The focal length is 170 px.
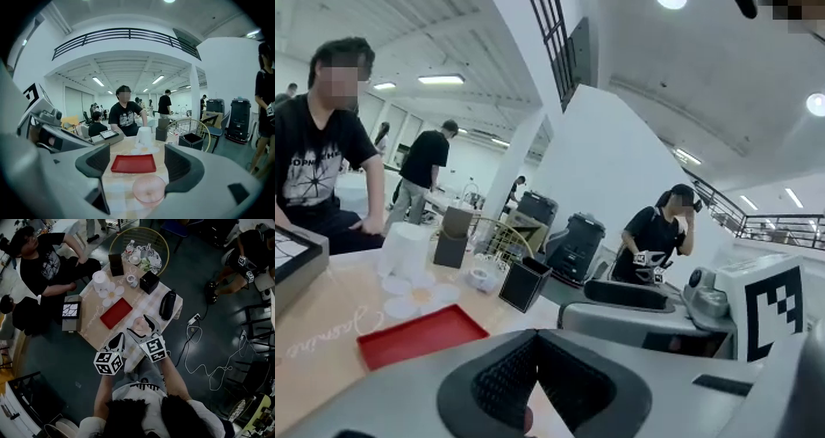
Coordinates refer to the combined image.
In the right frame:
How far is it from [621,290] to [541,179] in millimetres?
3192

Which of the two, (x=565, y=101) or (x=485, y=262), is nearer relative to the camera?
(x=485, y=262)

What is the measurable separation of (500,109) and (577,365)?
4.173 m

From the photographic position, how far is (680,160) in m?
4.486

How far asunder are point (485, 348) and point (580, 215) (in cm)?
255.7

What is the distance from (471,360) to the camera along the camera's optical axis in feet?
0.182

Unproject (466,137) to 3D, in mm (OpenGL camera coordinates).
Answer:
(-2590, 2689, -5094)

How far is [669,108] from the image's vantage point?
12.075ft

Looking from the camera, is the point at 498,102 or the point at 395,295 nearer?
the point at 395,295

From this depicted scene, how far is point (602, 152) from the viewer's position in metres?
3.158

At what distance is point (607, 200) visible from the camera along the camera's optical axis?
10.214 feet

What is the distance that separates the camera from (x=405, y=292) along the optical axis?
0.883ft

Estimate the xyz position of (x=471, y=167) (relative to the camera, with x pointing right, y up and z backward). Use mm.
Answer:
(-2321, 1625, -5010)

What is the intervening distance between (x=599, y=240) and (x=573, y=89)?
3406 millimetres

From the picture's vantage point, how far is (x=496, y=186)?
8.640 ft

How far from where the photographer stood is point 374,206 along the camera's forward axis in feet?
1.703

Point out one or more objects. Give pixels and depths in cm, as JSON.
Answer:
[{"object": "empty red tray", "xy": [420, 338], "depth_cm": 19.5}]

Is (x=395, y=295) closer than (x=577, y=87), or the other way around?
(x=395, y=295)
